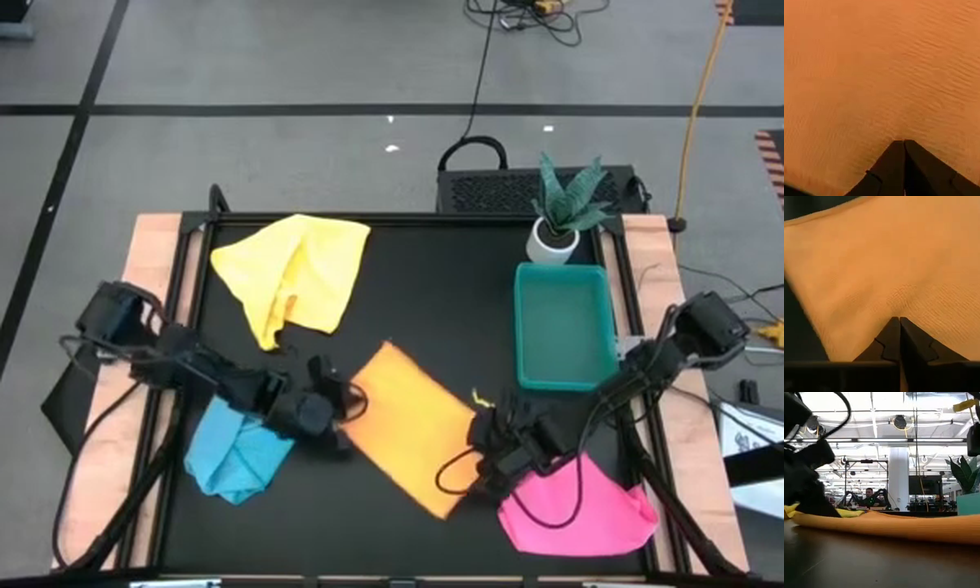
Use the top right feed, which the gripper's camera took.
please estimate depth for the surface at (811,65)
4.2 inches
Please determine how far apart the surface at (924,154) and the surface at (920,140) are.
0.7 inches
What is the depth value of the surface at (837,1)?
4.2 inches
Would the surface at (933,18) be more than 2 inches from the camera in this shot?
yep
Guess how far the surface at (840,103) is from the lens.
4.2 inches
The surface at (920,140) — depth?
4.2 inches
